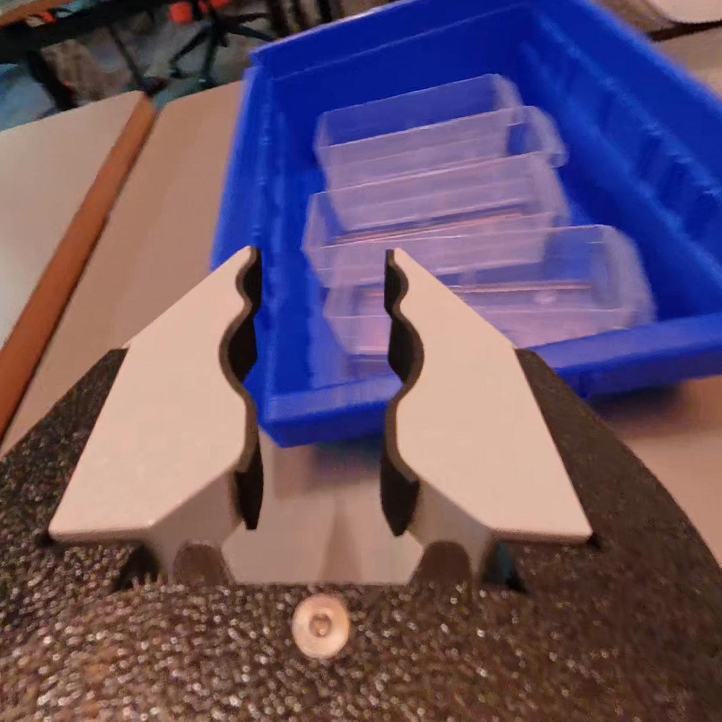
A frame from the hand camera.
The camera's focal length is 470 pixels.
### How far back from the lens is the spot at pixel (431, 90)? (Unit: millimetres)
About 345 millimetres.

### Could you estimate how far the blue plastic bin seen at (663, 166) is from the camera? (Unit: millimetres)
About 221 millimetres.

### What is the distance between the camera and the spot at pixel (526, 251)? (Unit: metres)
About 0.269 metres.

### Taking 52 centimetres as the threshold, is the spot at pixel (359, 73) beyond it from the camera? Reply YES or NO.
NO.

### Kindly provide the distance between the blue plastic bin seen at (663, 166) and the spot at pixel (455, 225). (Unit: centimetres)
About 12.4 centimetres.

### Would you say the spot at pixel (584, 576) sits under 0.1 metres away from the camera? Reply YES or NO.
YES.

